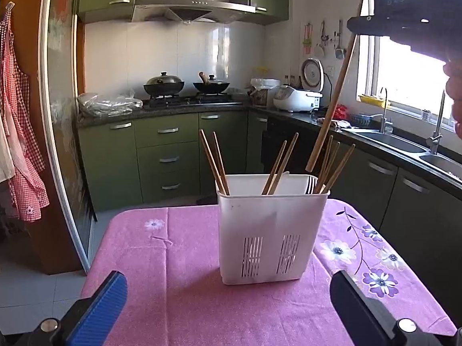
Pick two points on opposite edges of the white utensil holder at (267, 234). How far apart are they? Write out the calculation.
Real size ≈ 13.5 cm
Edge pixels: (218, 230), (318, 227)
Size in pixels = √((318 − 218)² + (230 − 227)²) = 100 px
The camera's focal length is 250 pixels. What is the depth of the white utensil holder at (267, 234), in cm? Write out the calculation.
Depth = focal length × real size / size in pixels = 250 × 13.5 / 100 = 33.8 cm
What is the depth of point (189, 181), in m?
1.939
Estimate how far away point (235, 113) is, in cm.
179.5
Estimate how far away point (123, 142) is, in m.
1.570
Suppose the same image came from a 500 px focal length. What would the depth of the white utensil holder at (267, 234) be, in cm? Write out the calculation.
Depth = focal length × real size / size in pixels = 500 × 13.5 / 100 = 67.5 cm
